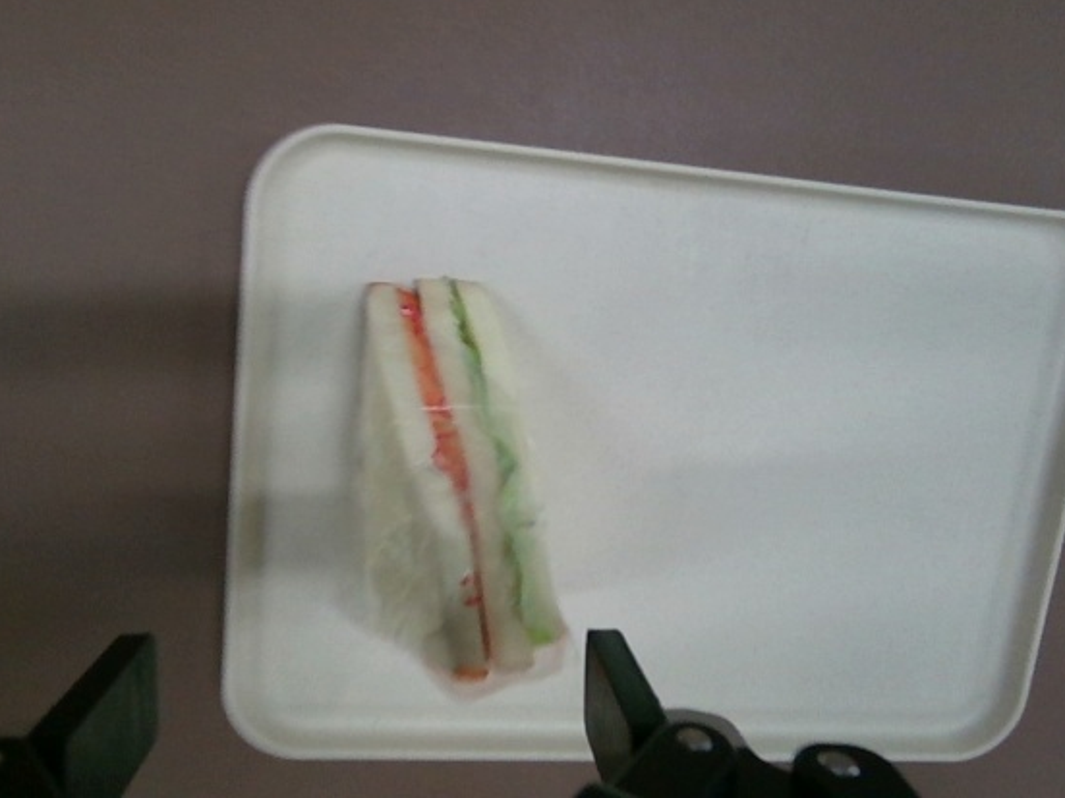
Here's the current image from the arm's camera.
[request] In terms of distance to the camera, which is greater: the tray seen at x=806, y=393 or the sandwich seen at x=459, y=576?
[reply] The tray.
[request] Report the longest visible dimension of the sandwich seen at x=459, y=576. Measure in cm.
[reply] 14.7cm.
